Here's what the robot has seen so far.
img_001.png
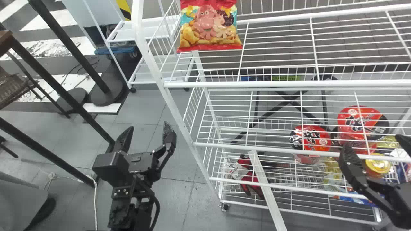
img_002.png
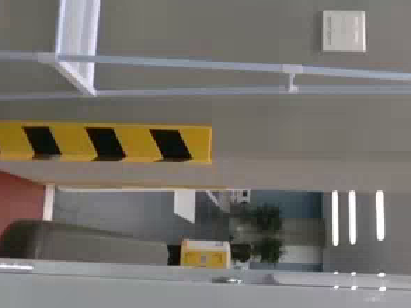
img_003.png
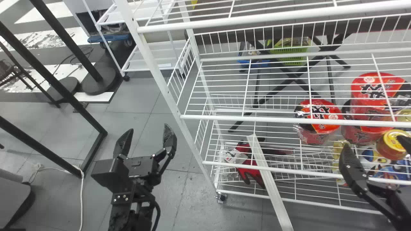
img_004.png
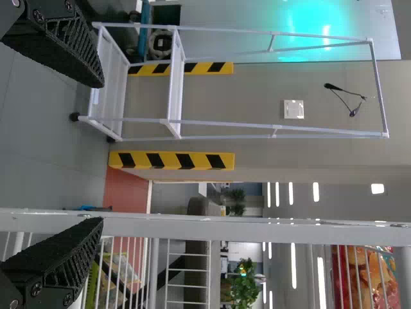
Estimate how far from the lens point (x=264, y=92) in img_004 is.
The depth of point (x=264, y=92) in img_004 is 1.03 meters.
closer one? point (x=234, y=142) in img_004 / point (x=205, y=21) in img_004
Depth-wise, of point (x=234, y=142) in img_004 and point (x=205, y=21) in img_004, the nearer is point (x=234, y=142) in img_004.
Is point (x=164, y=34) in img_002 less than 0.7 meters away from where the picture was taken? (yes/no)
No.
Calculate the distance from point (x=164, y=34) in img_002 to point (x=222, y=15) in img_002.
The Euclidean distance from point (x=164, y=34) in img_002 to point (x=222, y=15) in img_002 measures 0.18 meters.
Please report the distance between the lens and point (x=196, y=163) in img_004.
From the lens, point (x=196, y=163) in img_004 is about 1.06 meters away.
